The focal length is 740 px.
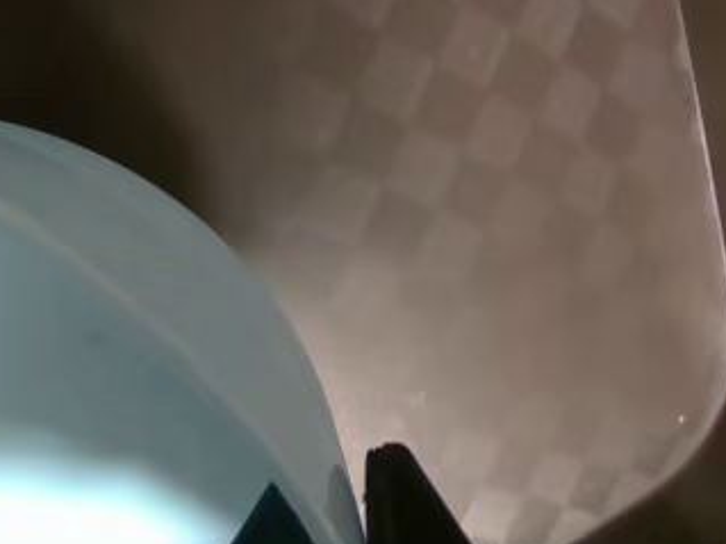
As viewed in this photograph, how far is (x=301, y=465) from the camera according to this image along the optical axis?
0.257 feet

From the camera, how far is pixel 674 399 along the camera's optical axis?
18.1 cm

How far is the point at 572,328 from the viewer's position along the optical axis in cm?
16.4

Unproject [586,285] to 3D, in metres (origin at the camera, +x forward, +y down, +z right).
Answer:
(0.163, 0.003, 0.048)

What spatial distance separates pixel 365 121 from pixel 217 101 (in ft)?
0.090

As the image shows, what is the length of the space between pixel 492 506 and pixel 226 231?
3.46 inches

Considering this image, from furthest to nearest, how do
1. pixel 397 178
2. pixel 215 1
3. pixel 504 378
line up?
pixel 504 378 → pixel 397 178 → pixel 215 1

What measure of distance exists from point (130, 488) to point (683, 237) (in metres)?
0.128

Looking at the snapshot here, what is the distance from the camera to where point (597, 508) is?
0.180 meters

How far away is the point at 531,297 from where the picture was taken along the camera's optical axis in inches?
6.22

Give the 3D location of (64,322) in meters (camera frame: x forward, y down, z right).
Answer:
(0.117, 0.008, -0.047)

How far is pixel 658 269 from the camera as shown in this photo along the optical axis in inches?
6.67

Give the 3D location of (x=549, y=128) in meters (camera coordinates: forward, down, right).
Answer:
(0.150, -0.029, 0.038)

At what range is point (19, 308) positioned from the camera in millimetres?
114

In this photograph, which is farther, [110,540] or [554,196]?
[554,196]

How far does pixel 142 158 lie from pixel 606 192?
0.096 m

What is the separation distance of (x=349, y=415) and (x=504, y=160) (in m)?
0.059

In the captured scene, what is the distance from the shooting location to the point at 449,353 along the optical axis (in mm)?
154

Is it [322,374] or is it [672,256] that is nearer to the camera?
[322,374]

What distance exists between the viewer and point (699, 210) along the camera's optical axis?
0.557 ft

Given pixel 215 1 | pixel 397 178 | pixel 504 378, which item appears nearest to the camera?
pixel 215 1

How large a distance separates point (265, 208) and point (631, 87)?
82mm

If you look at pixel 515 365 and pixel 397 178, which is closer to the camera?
pixel 397 178
